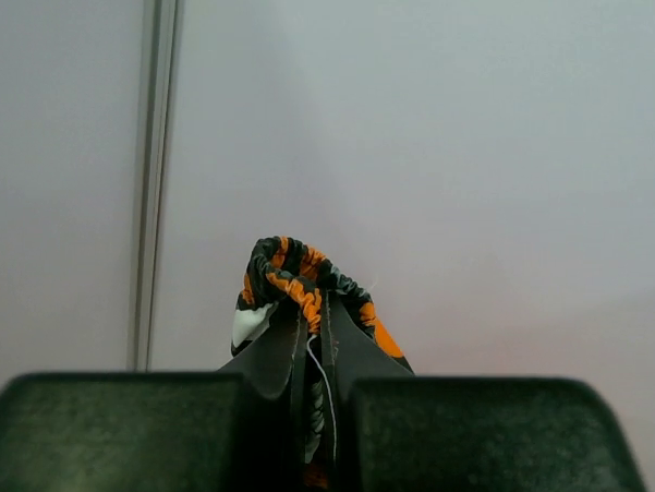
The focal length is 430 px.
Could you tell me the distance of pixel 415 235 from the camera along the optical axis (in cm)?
55.5

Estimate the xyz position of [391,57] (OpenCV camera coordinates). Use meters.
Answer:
(0.070, -0.204, 0.459)

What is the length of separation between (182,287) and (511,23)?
21.29 inches

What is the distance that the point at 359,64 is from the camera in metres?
0.466

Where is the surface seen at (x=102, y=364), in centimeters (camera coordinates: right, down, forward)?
(-32.2, 17.1, 60.1)

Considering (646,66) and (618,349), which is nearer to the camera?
(646,66)

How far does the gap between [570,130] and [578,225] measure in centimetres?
12.1

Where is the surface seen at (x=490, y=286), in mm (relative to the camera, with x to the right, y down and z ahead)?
(222, 55, 578)

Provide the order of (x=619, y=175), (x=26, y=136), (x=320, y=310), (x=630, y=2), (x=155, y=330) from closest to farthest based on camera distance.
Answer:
(x=320, y=310) → (x=26, y=136) → (x=630, y=2) → (x=619, y=175) → (x=155, y=330)

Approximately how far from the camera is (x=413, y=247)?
564 mm

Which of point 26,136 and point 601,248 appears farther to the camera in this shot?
point 601,248

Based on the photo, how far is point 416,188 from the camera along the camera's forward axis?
20.69 inches

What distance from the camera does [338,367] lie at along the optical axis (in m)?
0.082

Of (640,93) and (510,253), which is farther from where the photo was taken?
(510,253)

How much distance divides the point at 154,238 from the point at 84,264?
5.02 inches

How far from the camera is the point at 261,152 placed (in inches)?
20.66

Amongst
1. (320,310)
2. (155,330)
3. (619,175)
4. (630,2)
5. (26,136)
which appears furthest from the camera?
(155,330)

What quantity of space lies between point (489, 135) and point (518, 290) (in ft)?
0.720

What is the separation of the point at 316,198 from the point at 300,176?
3.5 cm

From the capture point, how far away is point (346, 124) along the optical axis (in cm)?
49.8

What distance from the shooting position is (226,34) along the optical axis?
0.466m

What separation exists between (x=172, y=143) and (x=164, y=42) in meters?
0.119

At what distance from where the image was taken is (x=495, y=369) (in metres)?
0.642
